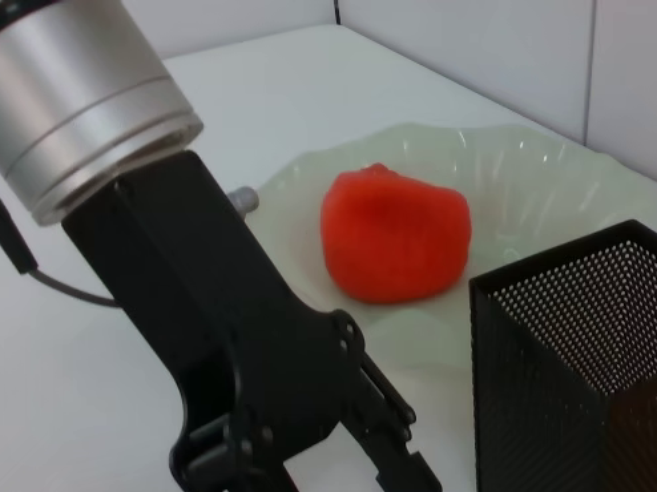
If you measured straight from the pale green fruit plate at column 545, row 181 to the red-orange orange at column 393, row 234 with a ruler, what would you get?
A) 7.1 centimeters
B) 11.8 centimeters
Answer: B
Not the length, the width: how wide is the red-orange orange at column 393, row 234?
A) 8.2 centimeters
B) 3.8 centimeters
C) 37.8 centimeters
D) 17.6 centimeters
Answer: A
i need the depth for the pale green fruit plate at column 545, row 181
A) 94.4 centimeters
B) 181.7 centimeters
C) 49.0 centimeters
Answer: C
